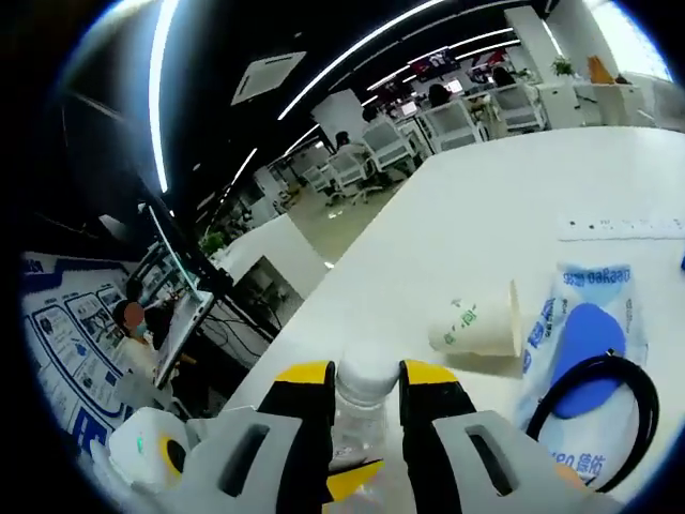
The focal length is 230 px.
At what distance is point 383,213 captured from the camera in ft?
2.035

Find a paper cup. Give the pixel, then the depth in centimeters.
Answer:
(478,324), 16.4 centimeters

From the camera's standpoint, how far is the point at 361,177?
3.456 metres

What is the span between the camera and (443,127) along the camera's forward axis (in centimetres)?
203.7

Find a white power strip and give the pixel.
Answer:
(625, 226)

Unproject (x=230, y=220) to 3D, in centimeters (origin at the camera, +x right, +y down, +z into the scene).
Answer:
(-311.7, -94.0, 447.2)

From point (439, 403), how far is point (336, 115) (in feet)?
18.079

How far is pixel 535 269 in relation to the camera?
23.0 cm

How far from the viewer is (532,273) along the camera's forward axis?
23.0cm

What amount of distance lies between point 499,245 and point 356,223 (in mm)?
2862

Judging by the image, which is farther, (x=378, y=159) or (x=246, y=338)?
(x=378, y=159)

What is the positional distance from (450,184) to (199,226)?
534.1cm

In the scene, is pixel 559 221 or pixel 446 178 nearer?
pixel 559 221

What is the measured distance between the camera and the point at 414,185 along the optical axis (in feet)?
2.234

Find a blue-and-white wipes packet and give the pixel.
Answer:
[584, 327]

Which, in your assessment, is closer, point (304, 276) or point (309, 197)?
point (304, 276)

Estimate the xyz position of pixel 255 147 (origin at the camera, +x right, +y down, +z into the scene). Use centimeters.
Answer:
(-256.9, -262.6, 430.0)

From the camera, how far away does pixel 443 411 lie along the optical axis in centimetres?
6.5

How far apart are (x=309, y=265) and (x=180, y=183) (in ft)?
13.186

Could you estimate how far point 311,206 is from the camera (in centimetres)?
489.6
